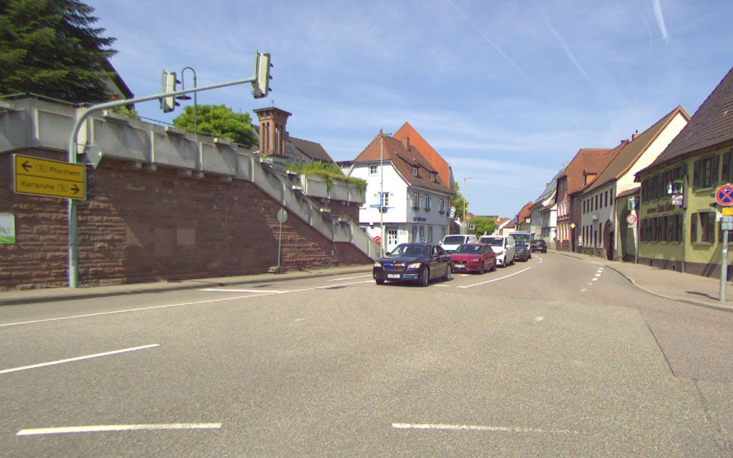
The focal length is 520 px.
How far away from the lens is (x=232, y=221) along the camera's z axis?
22.3 metres

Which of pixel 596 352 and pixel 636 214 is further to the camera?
pixel 636 214

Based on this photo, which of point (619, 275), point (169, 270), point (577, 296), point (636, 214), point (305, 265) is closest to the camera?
point (577, 296)

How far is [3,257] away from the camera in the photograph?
14.3 meters

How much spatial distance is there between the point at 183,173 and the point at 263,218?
16.2ft

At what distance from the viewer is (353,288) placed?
15.2m

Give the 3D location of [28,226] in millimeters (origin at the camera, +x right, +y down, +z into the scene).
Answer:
(-9576, -53, 14743)

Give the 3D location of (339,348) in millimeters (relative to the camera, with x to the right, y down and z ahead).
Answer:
(-371, 1568, 6960)

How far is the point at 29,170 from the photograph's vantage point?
14.3 m

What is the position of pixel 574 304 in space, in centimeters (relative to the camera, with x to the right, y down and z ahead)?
(530, 184, 1303)

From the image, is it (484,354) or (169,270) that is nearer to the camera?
(484,354)

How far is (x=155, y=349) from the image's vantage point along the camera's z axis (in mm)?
6517

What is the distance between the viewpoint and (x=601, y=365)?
6.46 metres

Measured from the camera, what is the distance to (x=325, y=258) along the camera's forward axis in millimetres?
28649

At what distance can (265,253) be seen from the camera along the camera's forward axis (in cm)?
2417

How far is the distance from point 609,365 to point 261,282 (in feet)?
44.7

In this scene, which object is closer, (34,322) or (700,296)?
(34,322)

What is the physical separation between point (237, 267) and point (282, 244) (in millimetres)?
3370

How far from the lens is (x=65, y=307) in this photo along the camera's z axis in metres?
10.6

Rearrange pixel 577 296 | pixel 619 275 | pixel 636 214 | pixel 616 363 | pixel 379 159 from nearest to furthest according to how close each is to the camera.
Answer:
pixel 616 363
pixel 577 296
pixel 619 275
pixel 636 214
pixel 379 159

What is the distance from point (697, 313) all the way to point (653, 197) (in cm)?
2266

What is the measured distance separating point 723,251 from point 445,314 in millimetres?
19234

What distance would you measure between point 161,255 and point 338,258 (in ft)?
41.0
